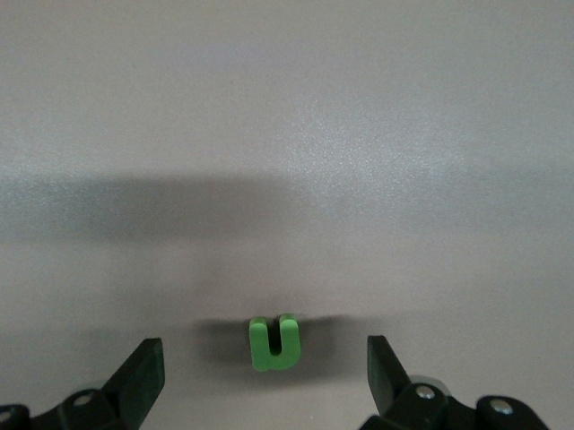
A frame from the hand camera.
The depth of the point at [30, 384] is 165 millimetres.
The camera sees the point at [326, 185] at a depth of 166 millimetres.
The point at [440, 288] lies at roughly 175 millimetres from the camera.
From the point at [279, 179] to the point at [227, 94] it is 46 millimetres.
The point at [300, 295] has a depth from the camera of 170 millimetres.
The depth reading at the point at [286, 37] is 158 millimetres.
